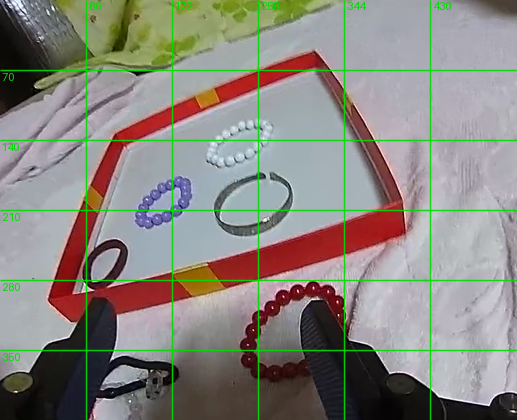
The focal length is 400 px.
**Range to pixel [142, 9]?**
860 millimetres

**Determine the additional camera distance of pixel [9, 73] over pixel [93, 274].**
661 millimetres

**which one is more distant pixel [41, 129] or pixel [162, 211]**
pixel [41, 129]

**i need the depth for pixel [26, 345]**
300 millimetres

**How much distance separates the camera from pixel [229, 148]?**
382 millimetres

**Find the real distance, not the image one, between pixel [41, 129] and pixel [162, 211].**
455 millimetres

